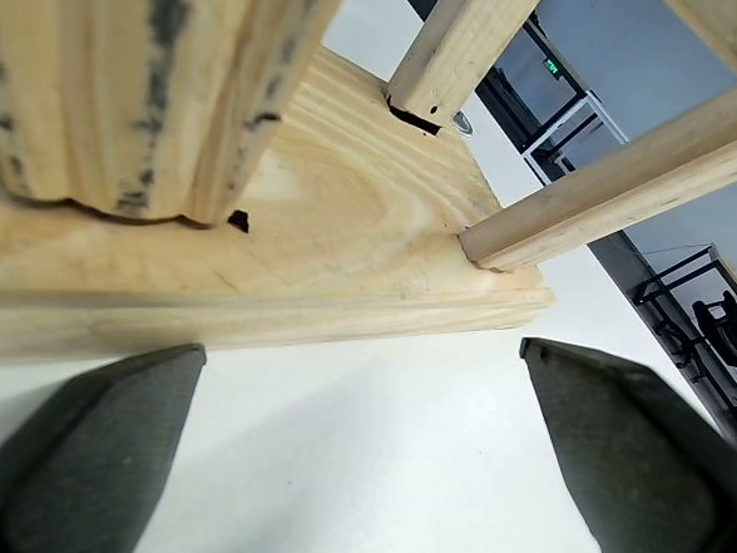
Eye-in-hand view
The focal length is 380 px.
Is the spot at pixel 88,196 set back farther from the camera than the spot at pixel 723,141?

no

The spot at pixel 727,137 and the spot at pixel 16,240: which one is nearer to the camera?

the spot at pixel 16,240

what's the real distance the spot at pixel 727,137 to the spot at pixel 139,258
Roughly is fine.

about 16 cm

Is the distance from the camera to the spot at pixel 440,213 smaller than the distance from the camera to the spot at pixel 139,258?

no

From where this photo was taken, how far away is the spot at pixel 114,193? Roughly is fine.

about 8 cm

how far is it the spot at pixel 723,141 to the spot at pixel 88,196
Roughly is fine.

about 16 cm

